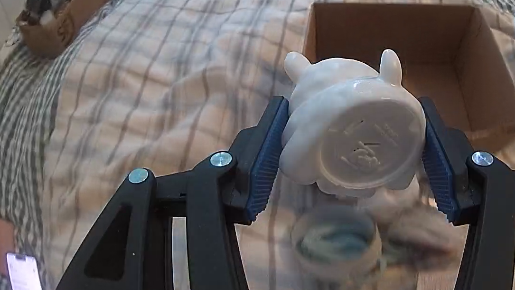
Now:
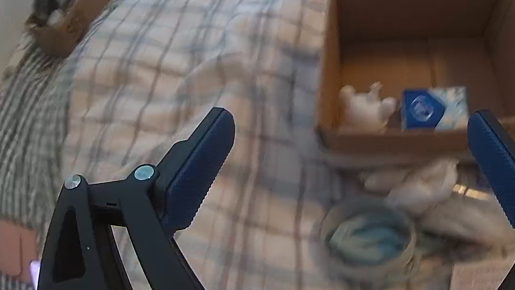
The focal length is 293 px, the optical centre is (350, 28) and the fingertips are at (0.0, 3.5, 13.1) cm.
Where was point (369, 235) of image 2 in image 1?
[337, 240]
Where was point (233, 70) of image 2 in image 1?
[216, 83]
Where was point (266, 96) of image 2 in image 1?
[246, 109]
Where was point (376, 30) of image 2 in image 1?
[351, 53]
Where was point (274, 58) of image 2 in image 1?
[255, 74]
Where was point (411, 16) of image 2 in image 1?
[384, 42]
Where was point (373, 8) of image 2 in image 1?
[350, 33]
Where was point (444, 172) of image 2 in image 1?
[407, 181]
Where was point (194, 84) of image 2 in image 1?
[179, 93]
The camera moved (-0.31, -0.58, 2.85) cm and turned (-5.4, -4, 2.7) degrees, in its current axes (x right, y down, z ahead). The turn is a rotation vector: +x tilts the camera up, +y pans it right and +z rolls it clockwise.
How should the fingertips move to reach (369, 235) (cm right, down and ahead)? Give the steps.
In image 1: (337, 240)
Lens distortion: too large to triangulate
Estimated depth: about 21.2 cm
Right of the camera: about 1.7 cm
Down from the camera: about 18.3 cm
From the fingertips = (right, down, depth) - fingertips = (1.7, 18.3, 21.2) - (0.0, 3.5, 13.1) = (1.7, 14.8, 8.1) cm
Between the fingers? no
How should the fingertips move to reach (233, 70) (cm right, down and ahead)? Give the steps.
In image 1: (216, 83)
Lens distortion: too large to triangulate
Estimated depth: about 30.5 cm
Right of the camera: about -13.0 cm
Down from the camera: about 4.7 cm
From the fingertips = (right, down, depth) - fingertips = (-13.0, 4.7, 30.5) - (0.0, 3.5, 13.1) = (-13.0, 1.2, 17.4) cm
Between the fingers? no
